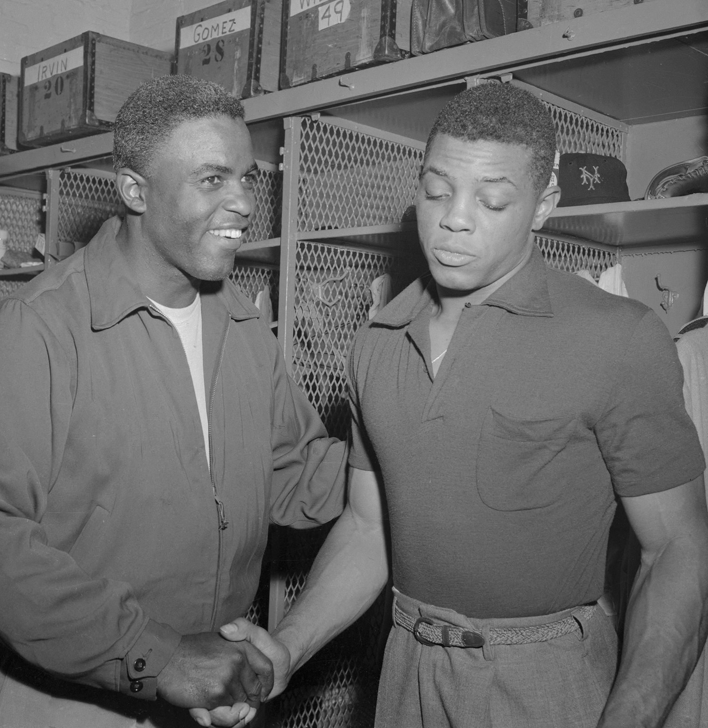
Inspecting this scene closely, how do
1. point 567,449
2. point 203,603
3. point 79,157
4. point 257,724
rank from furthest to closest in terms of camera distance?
point 79,157
point 257,724
point 203,603
point 567,449

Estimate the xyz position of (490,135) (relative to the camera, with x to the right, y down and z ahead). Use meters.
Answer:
(0.27, -0.45, 1.61)

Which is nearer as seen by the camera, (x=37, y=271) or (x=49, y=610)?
(x=49, y=610)

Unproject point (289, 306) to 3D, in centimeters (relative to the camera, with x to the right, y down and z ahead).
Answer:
(-23, -20, 287)

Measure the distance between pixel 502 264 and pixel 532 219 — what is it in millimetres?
112

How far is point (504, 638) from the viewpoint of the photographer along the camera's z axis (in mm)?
1573

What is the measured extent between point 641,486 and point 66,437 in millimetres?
1190

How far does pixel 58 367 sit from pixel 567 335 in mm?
1072

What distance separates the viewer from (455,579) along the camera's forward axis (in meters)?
1.61

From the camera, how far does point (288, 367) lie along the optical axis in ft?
9.51

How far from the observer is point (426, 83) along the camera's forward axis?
2.44 metres

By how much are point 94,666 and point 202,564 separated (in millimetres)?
348

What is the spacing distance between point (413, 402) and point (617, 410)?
0.41 meters

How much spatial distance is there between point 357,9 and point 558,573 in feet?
6.45

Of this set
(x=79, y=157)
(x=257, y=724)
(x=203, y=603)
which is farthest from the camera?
(x=79, y=157)

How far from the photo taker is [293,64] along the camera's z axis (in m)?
2.91

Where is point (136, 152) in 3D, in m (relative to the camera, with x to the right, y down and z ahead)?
(-0.53, -0.52, 1.99)

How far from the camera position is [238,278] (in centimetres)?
386

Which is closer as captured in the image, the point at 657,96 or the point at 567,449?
the point at 567,449

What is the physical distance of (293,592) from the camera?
3057mm

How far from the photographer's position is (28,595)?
5.41 feet

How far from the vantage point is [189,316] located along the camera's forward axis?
209 centimetres
